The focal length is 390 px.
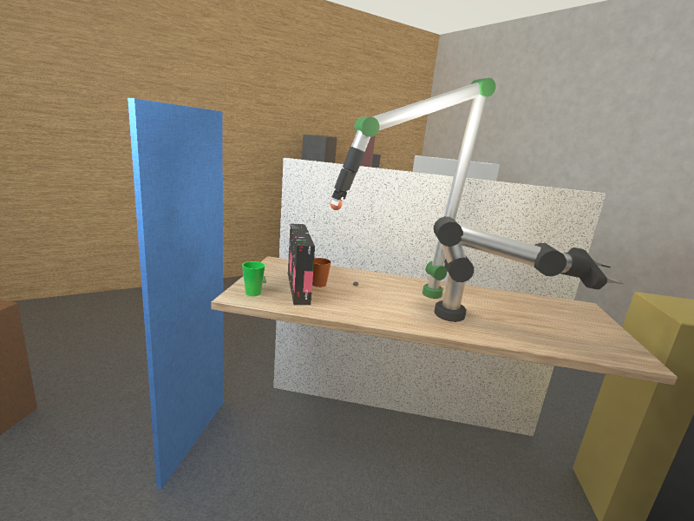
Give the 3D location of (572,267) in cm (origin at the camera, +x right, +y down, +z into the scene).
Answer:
(67.6, 2.0, 116.9)

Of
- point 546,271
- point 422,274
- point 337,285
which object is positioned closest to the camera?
point 546,271

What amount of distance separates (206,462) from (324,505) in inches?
21.73

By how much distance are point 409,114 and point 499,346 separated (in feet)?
2.49

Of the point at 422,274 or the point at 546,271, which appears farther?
the point at 422,274

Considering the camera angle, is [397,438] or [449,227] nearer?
[449,227]

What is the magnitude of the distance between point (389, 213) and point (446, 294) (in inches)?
24.88

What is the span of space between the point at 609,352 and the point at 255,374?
180.8 centimetres

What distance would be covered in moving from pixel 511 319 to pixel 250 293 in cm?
91.3

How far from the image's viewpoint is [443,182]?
68.90 inches

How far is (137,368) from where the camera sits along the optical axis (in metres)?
2.28

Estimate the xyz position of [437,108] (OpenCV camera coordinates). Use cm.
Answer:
(29.0, -48.4, 124.4)

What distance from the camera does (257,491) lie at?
5.223 ft

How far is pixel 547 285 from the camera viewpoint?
1.81 meters

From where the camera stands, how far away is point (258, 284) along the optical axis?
1333 millimetres

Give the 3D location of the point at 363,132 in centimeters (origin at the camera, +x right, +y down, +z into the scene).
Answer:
(5.0, -38.1, 115.9)

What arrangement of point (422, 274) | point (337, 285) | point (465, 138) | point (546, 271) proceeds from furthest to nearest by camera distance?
point (422, 274), point (337, 285), point (465, 138), point (546, 271)

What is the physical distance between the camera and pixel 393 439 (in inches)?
76.12

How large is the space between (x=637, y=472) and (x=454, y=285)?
1075 millimetres

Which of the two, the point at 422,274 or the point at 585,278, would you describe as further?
the point at 422,274

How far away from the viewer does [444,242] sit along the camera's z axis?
1.23 meters

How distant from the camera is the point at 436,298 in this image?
1.48m

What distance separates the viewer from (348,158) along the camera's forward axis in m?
1.20
